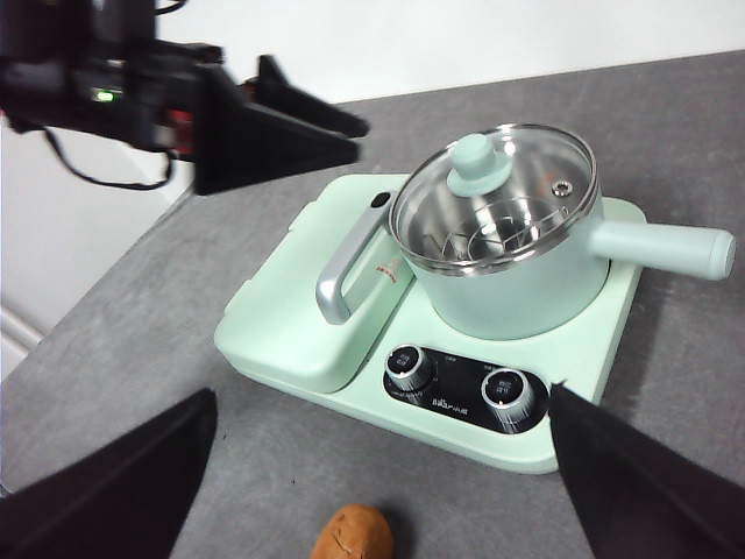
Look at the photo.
The lid knob has a width of 4 cm.
